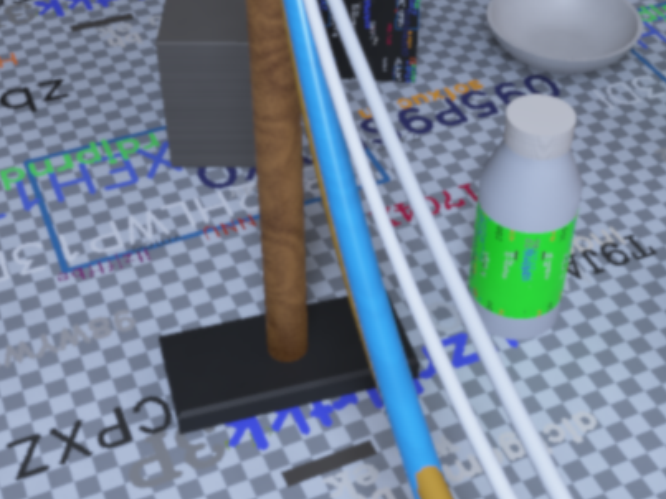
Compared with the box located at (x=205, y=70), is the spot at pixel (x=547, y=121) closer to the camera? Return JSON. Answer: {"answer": true}
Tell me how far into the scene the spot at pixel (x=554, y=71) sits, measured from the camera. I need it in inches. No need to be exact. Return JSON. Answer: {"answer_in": 27}
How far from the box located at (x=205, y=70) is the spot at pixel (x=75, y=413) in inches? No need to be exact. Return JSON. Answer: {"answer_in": 8}
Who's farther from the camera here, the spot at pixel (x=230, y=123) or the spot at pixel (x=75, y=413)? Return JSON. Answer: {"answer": "spot at pixel (x=230, y=123)"}
